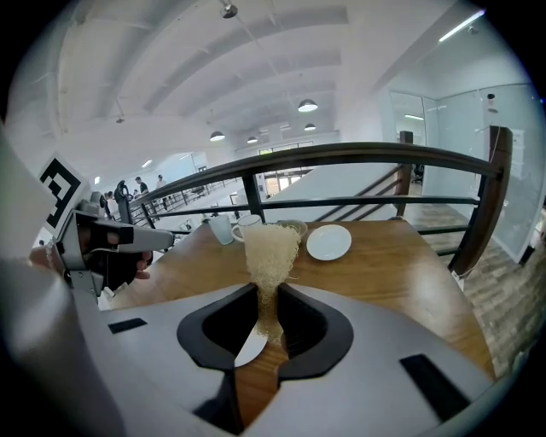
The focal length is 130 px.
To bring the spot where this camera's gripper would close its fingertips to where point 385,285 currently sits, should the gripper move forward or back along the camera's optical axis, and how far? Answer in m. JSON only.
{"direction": "forward", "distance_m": 0.100}

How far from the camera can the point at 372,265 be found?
26.2 cm

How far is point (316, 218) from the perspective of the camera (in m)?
1.841

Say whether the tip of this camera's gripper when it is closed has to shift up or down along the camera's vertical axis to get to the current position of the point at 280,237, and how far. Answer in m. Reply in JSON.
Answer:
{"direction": "up", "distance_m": 0.038}

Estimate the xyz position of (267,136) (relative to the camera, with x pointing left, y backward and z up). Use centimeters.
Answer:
(16.3, -448.3, 318.2)

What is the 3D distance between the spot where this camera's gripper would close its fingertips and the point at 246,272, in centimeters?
25.0

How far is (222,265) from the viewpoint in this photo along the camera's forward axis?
373 mm

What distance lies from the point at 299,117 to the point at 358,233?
16.360ft

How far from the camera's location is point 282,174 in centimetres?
467.0

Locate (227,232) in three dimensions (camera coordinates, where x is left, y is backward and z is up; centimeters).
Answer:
(16.3, -46.0, -4.8)

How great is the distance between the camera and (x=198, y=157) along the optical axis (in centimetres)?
382.0

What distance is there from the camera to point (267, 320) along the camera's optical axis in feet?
0.318

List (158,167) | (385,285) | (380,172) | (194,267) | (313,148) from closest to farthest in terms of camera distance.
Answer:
1. (385,285)
2. (194,267)
3. (313,148)
4. (380,172)
5. (158,167)

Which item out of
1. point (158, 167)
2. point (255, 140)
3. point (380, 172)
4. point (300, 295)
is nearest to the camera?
point (300, 295)

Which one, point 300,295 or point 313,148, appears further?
point 313,148

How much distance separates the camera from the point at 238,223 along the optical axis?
40.1 centimetres

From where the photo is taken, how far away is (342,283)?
246 millimetres

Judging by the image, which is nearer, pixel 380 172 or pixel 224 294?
pixel 224 294

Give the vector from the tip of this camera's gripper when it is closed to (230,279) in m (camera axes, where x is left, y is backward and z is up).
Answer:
(0.102, -0.211, -0.106)

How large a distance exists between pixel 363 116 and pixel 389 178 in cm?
202.9

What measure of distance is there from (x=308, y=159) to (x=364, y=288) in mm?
439

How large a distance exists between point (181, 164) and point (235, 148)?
82.51 inches

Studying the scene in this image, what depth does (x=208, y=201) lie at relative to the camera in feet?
13.050

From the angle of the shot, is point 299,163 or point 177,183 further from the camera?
point 177,183

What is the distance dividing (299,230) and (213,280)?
0.297 m

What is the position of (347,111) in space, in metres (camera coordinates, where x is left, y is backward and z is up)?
(-2.087, -2.632, 2.978)

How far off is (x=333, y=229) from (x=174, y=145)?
457.2cm
